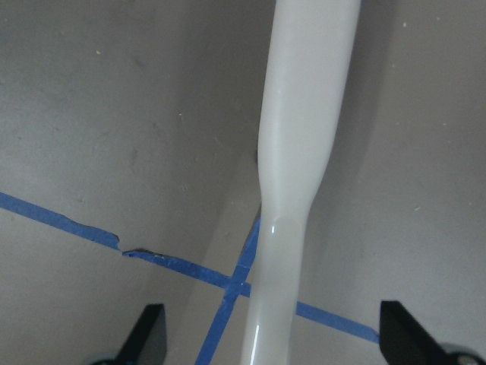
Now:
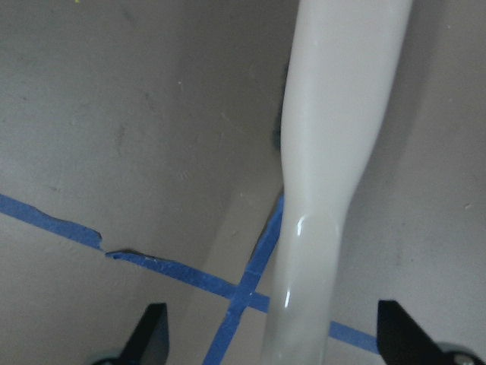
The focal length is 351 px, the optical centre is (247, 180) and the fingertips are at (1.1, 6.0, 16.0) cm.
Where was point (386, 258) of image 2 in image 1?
[352, 252]
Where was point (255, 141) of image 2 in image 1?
[242, 159]
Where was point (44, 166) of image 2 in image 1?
[72, 182]
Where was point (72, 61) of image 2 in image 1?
[95, 99]
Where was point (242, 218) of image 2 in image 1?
[233, 221]
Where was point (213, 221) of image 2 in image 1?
[209, 224]
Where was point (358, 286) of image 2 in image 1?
[330, 276]
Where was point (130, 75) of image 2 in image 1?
[140, 109]
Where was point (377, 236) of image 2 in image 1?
[344, 234]
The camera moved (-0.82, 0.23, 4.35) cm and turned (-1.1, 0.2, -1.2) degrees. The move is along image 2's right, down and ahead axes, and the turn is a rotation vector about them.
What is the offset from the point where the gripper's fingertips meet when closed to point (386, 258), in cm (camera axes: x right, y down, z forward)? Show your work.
In image 1: (352, 252)
Lens distortion: small
Corrected for the turn = (352, 252) rotated by (1.1, -0.2, 1.2) degrees = (349, 247)
Parallax in x = 349 - 386 = -37 px
Pixels from centre = 349 - 247 = 102 px
Depth = (focal length · move right - pixels from centre · move ahead) / parallax = (351 · (-0.82) - 102 · 4.35) / (-37) = (-287.82 - 443.7) / (-37) = -731.52 / (-37) = 19.8 cm
Right of the camera = (x - centre x) · depth / focal length = (386 - 247) · 19.8 / 351 = 7.8 cm
Down from the camera = (y - centre y) · depth / focal length = (258 - 180) · 19.8 / 351 = 4.4 cm
Offset = (right, down, depth) - fingertips = (7.8, 4.4, 19.8) - (1.1, 6.0, 16.0) = (6.7, -1.6, 3.8) cm
Between the fingers? no
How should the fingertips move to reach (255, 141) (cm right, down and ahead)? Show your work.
In image 1: (242, 159)
Lens distortion: small
Corrected for the turn = (242, 159) rotated by (1.1, -0.2, 1.2) degrees = (241, 152)
Parallax in x = 241 - 255 = -14 px
Pixels from centre = 241 - 247 = -6 px
Depth = (focal length · move right - pixels from centre · move ahead) / parallax = (351 · (-0.82) - (-6) · 4.35) / (-14) = (-287.82 - (-26.1)) / (-14) = -261.72 / (-14) = 18.7 cm
Right of the camera = (x - centre x) · depth / focal length = (255 - 247) · 18.7 / 351 = 0.4 cm
Down from the camera = (y - centre y) · depth / focal length = (141 - 180) · 18.7 / 351 = -2.1 cm
Offset = (right, down, depth) - fingertips = (0.4, -2.1, 18.7) - (1.1, 6.0, 16.0) = (-0.7, -8.1, 2.7) cm
Between the fingers? no
